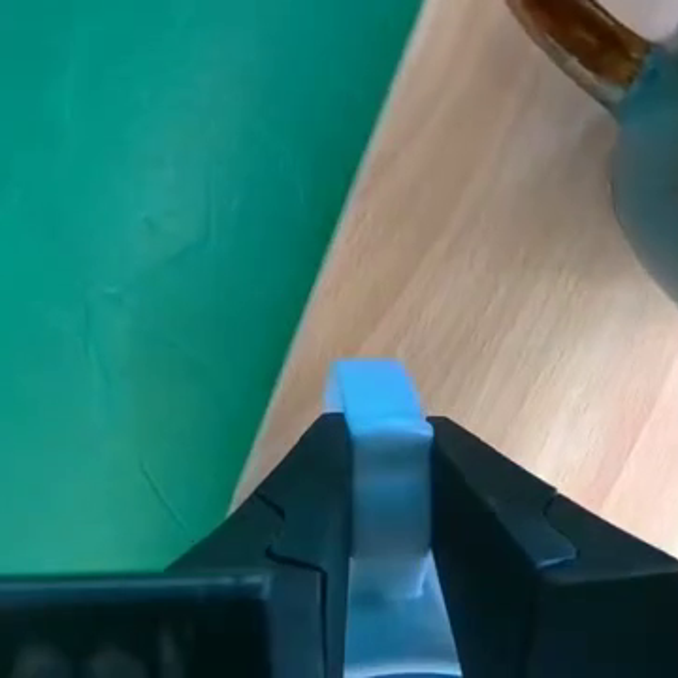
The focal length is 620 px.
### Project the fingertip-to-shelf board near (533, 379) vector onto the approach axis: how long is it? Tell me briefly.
69 mm or so.

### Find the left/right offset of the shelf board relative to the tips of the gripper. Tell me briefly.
It's 45 mm right.

